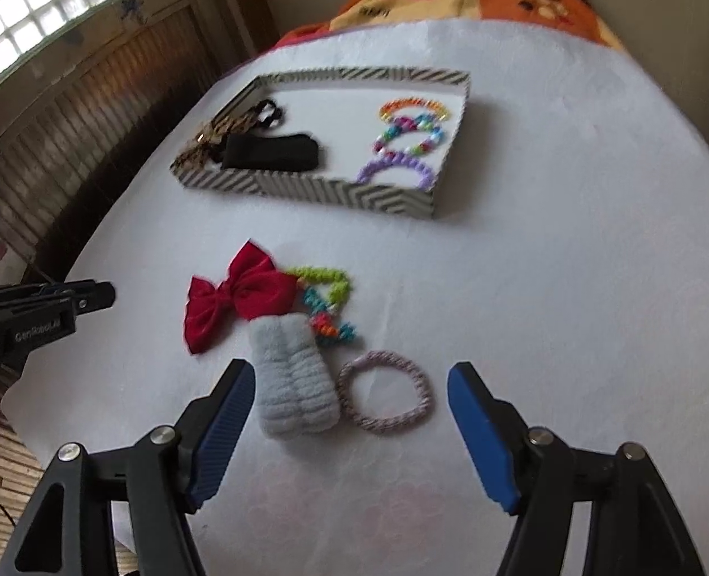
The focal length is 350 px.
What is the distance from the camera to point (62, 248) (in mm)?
436

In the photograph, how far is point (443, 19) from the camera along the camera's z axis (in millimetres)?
408

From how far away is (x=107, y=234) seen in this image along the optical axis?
1.290 feet

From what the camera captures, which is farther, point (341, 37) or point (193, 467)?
point (341, 37)

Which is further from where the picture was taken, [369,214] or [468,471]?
[369,214]

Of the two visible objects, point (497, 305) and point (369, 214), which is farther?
point (369, 214)

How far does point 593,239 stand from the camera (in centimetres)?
24.9

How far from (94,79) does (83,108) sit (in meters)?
0.059

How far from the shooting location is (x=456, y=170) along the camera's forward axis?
1.051 ft

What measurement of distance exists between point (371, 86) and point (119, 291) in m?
0.418

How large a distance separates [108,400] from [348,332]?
0.241 metres

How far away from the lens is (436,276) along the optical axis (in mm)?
261

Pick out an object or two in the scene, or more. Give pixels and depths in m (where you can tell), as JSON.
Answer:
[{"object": "scrunchie", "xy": [293, 381], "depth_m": 0.202}, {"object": "bow", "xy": [236, 294], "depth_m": 0.266}, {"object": "hair tie", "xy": [423, 387]}]

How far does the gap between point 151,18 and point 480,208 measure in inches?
28.19

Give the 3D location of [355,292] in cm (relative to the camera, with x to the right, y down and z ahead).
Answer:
(0.1, 0.4, 26.8)

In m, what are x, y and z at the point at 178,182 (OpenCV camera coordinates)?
(-0.240, -0.143, 0.415)

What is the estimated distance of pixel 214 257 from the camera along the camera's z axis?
0.319 metres

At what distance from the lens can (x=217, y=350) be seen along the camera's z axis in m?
0.262
